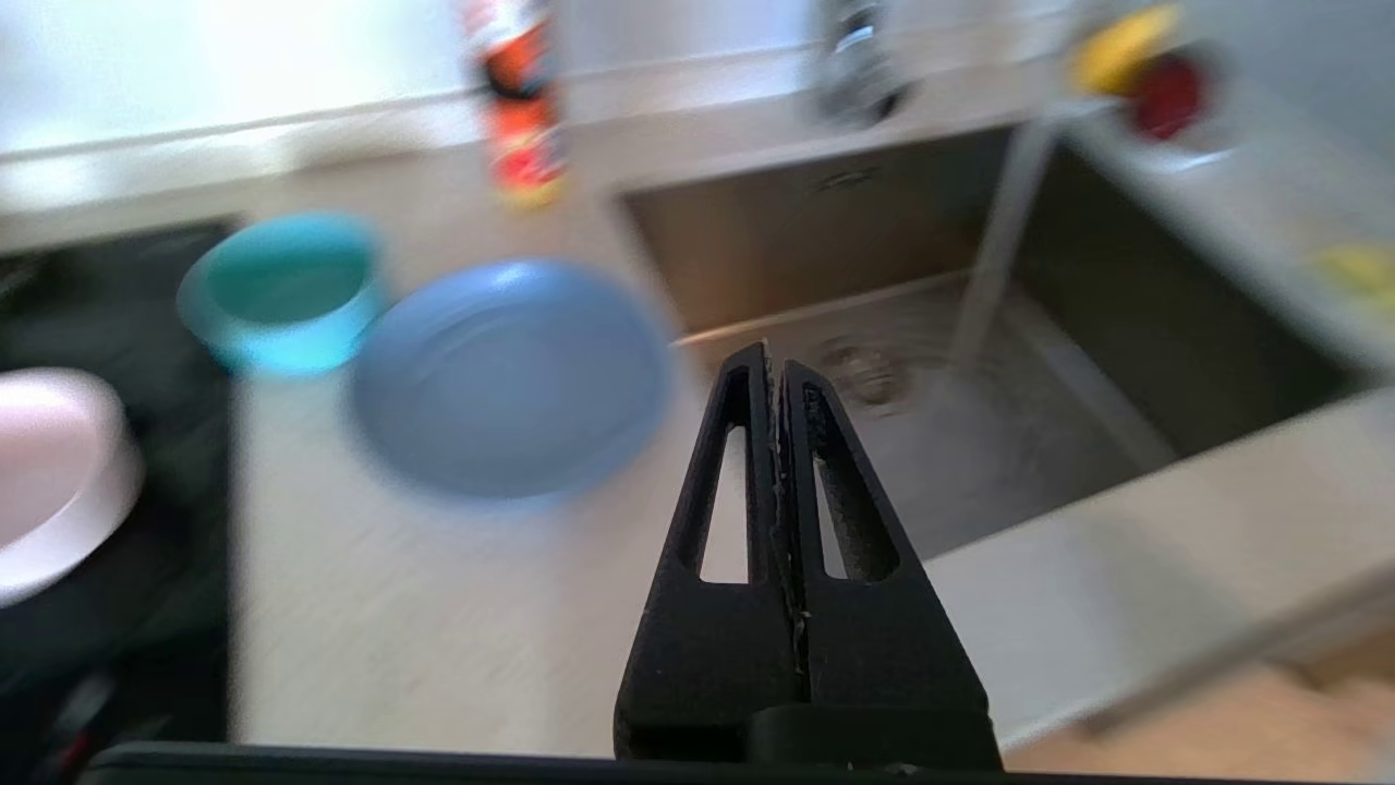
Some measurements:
Give me the range from the camera to the plate. Answer in millimeters. Answer: 499
Would you mind estimating how wide the plate is (millimeters)? Answer: 209
